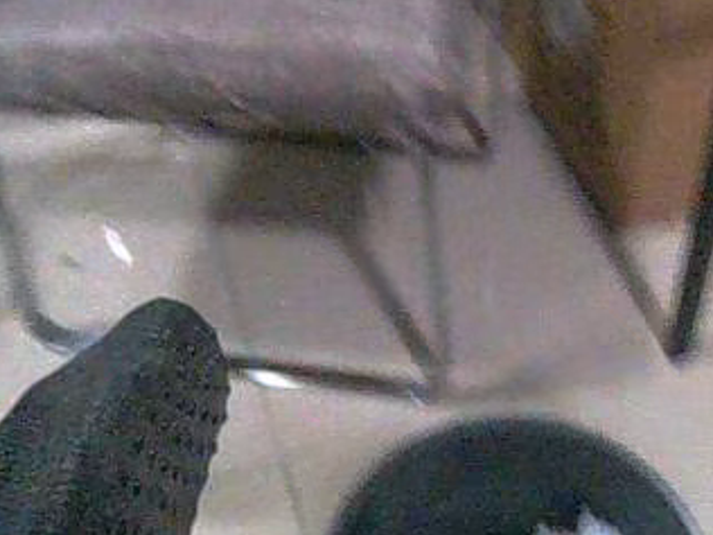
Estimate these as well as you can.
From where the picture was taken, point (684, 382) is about 0.910 m away.
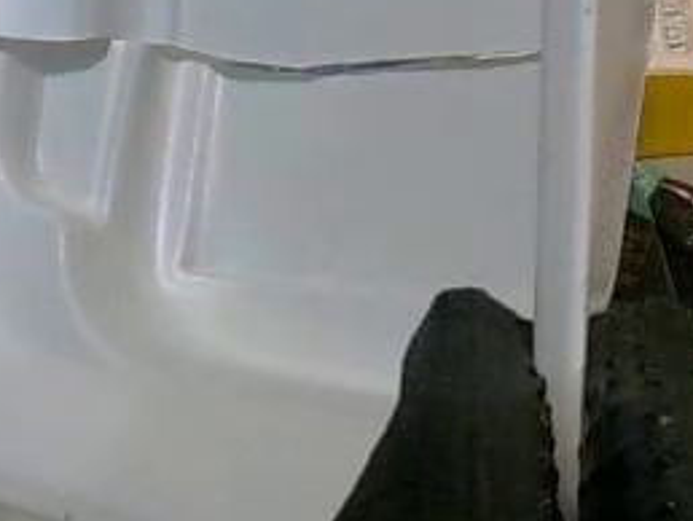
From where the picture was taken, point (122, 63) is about 0.163 m away.
